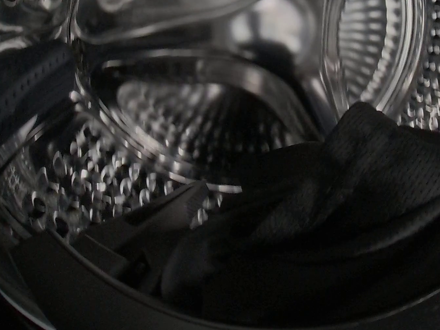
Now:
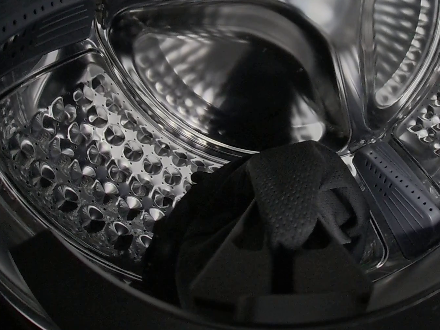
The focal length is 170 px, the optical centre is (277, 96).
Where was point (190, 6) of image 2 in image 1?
[166, 60]
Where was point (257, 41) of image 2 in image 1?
[231, 84]
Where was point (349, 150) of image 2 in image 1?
hidden
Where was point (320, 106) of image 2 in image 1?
[295, 132]
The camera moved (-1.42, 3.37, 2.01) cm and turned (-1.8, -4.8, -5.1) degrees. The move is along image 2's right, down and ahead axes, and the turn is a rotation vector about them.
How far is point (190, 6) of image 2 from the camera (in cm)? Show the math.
In image 1: (166, 60)
Lens distortion: too large to triangulate
Depth ≈ 14.8 cm
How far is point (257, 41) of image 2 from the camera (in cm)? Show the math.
In image 1: (231, 84)
Lens distortion: small
With the camera's turn undone = (231, 84) rotated by (1.8, 4.8, 5.1) degrees = (247, 76)
Shift in y = 76 − 41 = 35 px
Pixels from centre = 76 − 96 = -20 px
Depth = (focal length × move down − pixels from centre × move ahead) ÷ shift = (170 × 3.37 − (-20) × 2.01) ÷ 35 = (572.9 − (-40.2)) ÷ 35 = 613.1 ÷ 35 = 17.5 cm
